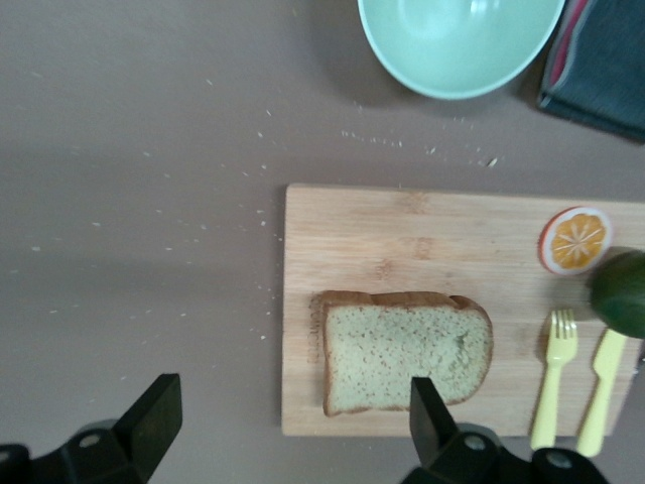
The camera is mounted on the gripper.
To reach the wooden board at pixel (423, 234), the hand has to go right.
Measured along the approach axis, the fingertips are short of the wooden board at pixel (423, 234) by 149 millimeters.
